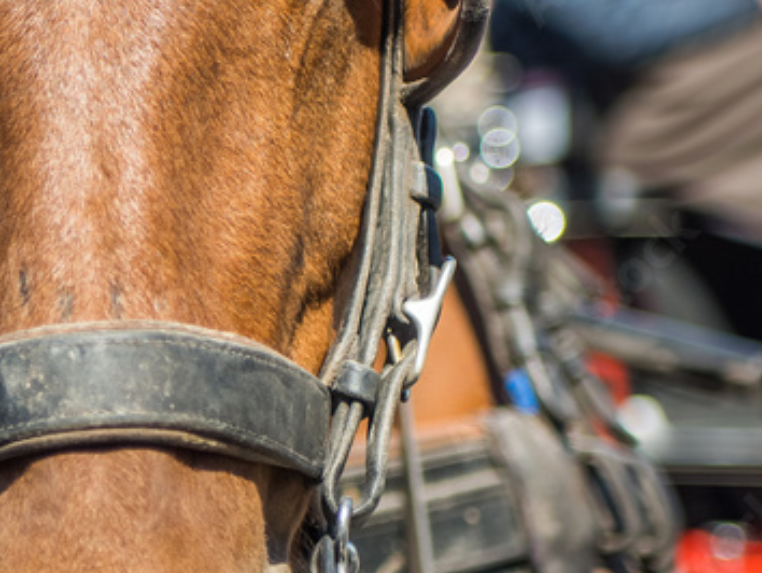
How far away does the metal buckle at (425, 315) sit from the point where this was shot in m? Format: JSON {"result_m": 1.189}
